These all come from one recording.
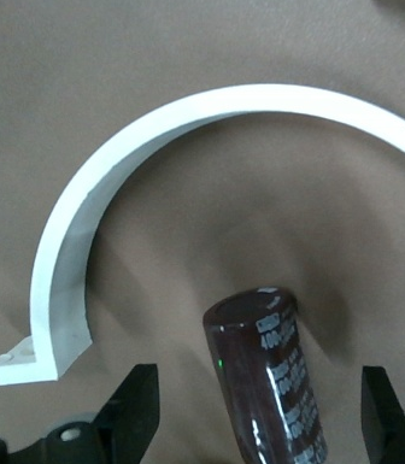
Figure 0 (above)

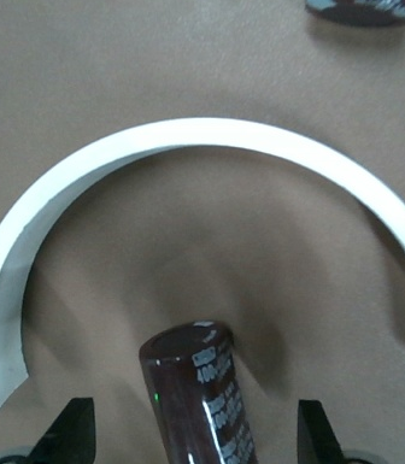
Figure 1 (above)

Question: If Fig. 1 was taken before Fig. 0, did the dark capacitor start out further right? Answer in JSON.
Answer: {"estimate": "no"}

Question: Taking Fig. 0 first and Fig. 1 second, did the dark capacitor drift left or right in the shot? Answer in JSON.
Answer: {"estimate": "left"}

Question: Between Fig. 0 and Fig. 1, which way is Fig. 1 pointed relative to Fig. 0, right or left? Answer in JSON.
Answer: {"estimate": "right"}

